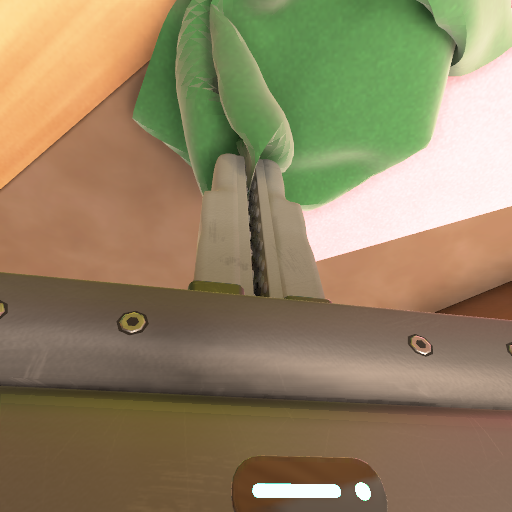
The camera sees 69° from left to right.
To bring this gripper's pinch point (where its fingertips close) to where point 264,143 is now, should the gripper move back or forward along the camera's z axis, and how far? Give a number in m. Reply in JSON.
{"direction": "back", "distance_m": 0.022}

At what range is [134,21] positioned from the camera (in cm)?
17.2

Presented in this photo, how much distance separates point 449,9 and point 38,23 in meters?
0.17

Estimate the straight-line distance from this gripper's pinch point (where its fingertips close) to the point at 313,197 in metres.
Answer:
0.07

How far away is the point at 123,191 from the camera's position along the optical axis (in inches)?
8.94

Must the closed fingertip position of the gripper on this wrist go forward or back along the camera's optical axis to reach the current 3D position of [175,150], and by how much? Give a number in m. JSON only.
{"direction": "forward", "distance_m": 0.052}

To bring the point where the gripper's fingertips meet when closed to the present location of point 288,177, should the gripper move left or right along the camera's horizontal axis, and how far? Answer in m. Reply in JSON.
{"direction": "right", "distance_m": 0.022}

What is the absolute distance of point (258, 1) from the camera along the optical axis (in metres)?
0.15

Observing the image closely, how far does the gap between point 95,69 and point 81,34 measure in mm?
15

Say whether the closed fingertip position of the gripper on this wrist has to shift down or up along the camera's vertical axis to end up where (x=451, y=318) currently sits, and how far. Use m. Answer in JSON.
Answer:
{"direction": "down", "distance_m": 0.043}

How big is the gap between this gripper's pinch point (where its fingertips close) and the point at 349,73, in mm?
67

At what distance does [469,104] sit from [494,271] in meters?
0.15

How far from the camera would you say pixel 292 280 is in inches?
3.64

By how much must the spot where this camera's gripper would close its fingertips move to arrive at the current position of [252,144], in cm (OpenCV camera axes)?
(0.3, -0.8, -2.1)

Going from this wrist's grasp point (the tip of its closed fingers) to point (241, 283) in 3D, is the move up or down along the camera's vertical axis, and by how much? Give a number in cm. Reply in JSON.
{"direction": "down", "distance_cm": 3.7}

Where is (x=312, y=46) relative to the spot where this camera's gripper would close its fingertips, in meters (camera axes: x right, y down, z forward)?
(0.029, -0.059, 0.010)

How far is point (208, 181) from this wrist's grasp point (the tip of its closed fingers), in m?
0.02

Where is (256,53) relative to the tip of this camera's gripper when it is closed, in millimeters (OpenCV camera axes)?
(5, -59, 16)

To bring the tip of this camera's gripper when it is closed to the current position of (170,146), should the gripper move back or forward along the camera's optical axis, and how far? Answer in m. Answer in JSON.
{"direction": "forward", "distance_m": 0.050}

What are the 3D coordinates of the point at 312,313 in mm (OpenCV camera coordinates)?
(10, 11, 68)
